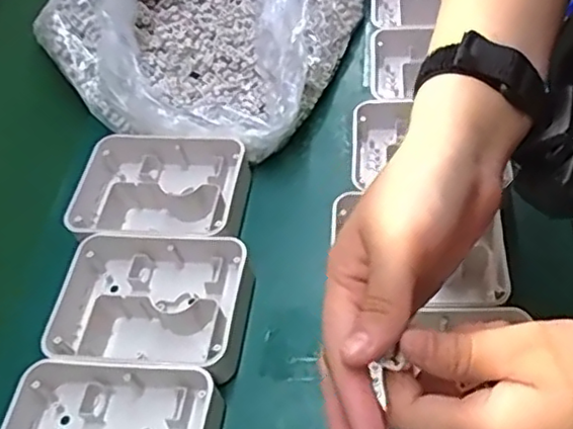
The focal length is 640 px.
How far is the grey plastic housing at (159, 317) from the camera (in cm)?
46.6
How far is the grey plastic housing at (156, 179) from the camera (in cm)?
52.8
